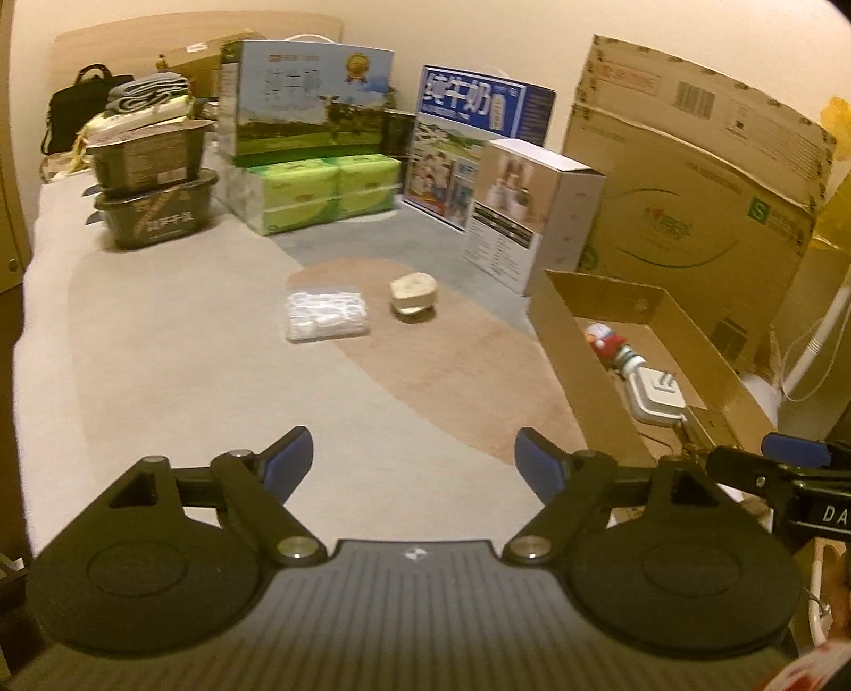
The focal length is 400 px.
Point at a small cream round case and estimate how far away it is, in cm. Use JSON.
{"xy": [414, 293], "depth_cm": 42.0}
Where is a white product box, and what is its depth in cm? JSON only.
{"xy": [532, 213], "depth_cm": 46.5}
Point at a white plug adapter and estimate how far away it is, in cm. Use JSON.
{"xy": [657, 396], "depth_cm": 34.9}
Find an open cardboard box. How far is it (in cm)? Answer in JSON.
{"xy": [575, 362], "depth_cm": 35.9}
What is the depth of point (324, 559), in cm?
5.9
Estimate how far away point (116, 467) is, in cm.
22.7
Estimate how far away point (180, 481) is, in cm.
8.0
